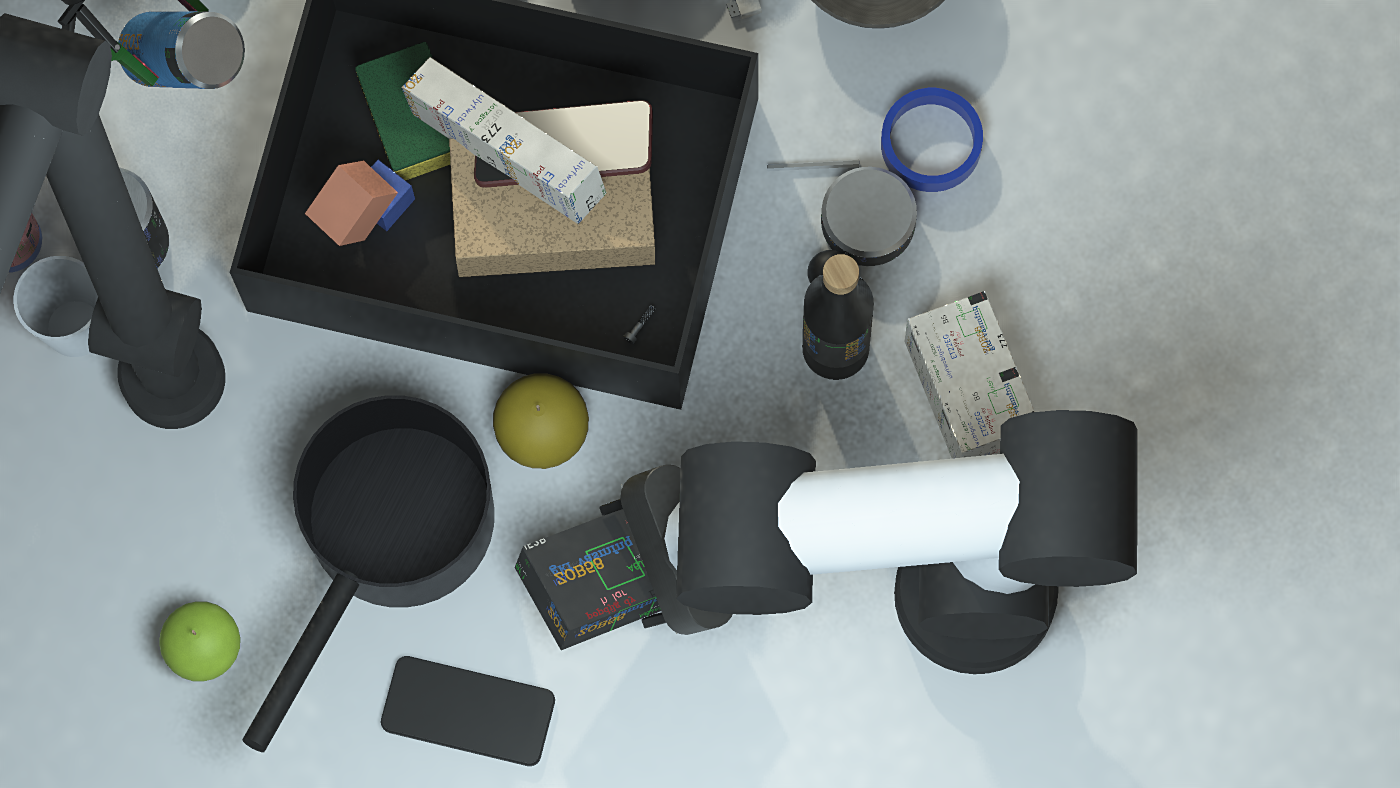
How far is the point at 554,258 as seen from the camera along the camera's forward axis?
11.279 feet

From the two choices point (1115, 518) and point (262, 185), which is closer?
point (1115, 518)

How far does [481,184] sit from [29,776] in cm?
64.7

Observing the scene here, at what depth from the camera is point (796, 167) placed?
3539 mm

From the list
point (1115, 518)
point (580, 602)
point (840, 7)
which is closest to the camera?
point (1115, 518)

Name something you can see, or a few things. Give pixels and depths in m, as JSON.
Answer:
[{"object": "sponge", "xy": [395, 114], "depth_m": 3.520}]

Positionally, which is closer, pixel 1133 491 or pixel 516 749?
pixel 1133 491

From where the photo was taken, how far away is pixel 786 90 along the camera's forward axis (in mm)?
3564

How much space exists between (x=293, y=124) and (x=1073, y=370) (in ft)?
2.393

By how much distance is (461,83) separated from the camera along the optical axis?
3429mm

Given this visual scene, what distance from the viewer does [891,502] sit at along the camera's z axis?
3.076m

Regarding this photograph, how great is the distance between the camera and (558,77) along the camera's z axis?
3.568 meters

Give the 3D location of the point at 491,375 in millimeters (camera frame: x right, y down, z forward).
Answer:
(-186, -16, 3498)

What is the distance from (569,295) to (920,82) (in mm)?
375

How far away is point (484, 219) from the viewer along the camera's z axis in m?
3.429

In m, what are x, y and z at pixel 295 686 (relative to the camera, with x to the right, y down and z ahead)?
(-0.341, 0.247, 3.313)

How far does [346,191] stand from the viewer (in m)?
3.450

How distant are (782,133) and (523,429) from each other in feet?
1.245
